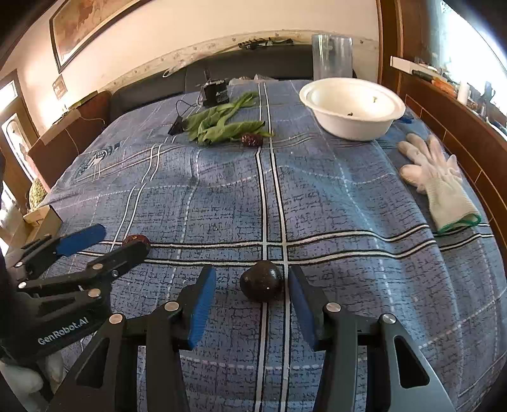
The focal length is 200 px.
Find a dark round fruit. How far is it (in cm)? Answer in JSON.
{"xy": [261, 282], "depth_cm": 10.9}
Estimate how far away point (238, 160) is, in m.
0.186
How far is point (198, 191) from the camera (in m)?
0.186
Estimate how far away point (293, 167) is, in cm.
16.9
